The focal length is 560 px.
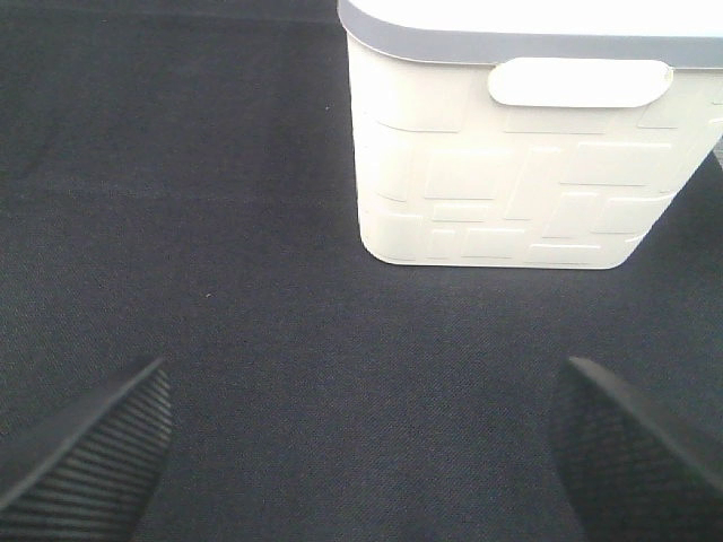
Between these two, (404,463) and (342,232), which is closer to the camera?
(404,463)

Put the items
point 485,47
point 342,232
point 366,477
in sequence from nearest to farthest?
point 485,47 → point 366,477 → point 342,232

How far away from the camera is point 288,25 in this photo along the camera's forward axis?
1.977 feet

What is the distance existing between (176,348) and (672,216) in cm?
38.2

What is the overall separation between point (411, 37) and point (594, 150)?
0.398 ft

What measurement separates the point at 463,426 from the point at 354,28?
0.227m

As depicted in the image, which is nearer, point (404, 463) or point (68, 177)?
point (404, 463)

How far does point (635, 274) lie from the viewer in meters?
0.409

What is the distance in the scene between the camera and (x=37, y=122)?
1.599 ft

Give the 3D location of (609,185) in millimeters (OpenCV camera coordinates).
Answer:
(139, -37, 319)

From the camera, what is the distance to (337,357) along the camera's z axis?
360 millimetres

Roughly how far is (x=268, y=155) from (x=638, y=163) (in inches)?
11.20

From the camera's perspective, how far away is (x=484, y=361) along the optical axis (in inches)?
14.20

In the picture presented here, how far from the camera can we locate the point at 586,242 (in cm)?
37.1

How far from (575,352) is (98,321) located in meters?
0.309

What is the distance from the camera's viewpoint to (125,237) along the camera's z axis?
412mm

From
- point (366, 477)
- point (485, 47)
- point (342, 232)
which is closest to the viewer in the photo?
point (485, 47)

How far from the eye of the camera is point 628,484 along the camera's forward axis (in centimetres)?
8.5

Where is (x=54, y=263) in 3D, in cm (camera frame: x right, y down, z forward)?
(-21.3, 0.8, 39.5)

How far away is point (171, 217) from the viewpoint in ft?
1.397

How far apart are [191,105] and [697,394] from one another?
17.69 inches

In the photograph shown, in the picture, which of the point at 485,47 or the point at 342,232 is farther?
the point at 342,232

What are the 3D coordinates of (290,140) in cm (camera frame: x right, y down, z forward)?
(-6.1, -9.6, 48.7)
